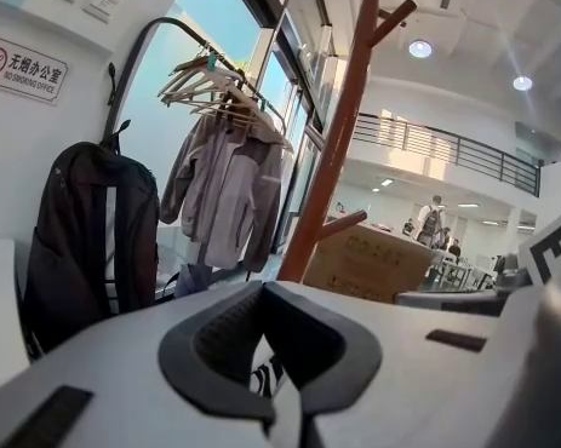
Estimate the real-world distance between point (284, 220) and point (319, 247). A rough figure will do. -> about 2626 millimetres
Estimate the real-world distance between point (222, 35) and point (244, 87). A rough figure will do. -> about 682 millimetres
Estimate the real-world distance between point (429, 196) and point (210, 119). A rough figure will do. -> about 5467 millimetres
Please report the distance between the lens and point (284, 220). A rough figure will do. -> about 3214 millimetres
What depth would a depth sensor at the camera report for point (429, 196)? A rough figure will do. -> about 4135 millimetres
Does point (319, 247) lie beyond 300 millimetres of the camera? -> yes
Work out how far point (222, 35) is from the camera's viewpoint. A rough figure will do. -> about 796 millimetres
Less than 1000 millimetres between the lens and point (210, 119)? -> yes
